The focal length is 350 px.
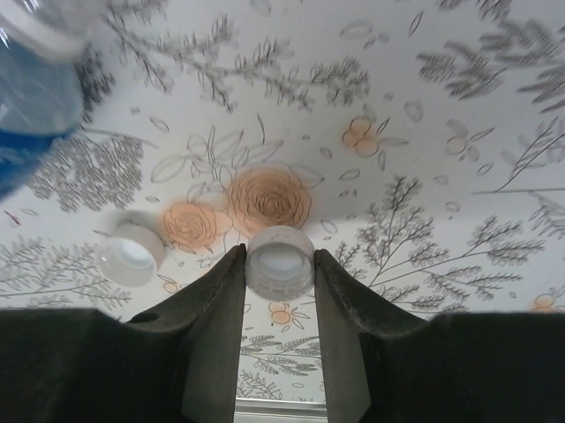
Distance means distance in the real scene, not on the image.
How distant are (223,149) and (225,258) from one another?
2.02 inches

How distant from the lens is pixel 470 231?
0.163 meters

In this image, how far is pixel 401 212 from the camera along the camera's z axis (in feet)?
0.528

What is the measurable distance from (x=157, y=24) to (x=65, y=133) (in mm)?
53

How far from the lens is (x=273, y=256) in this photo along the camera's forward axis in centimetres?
14.1

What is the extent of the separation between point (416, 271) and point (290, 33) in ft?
0.415

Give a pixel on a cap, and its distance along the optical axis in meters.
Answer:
[279, 256], 0.141 meters

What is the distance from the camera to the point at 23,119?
0.344ft

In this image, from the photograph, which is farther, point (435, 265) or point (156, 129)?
point (435, 265)

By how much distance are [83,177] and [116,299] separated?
0.250 feet

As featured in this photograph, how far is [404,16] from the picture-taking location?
124 mm

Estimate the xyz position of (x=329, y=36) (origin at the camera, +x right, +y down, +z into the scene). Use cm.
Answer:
(1.7, -6.5, 12.8)

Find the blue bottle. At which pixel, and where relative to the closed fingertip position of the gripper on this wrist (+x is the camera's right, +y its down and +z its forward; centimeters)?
(31, 97), offset (-7.7, -5.4, -4.2)

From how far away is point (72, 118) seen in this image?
12.2 centimetres

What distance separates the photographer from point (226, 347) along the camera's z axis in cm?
9.0

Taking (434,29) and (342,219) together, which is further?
(342,219)

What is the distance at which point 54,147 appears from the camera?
120 millimetres

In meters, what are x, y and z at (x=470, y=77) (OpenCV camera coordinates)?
(0.071, -0.051, 0.132)

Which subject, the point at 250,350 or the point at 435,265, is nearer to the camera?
the point at 435,265
